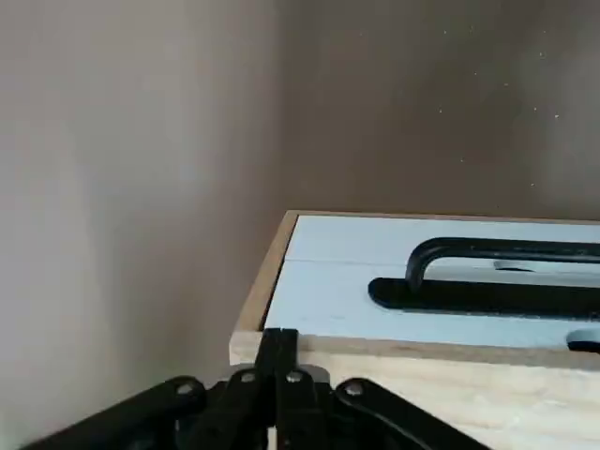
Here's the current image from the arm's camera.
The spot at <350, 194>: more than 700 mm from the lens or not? No
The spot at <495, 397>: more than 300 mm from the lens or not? No
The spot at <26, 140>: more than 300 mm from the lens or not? Yes
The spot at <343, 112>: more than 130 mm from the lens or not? Yes
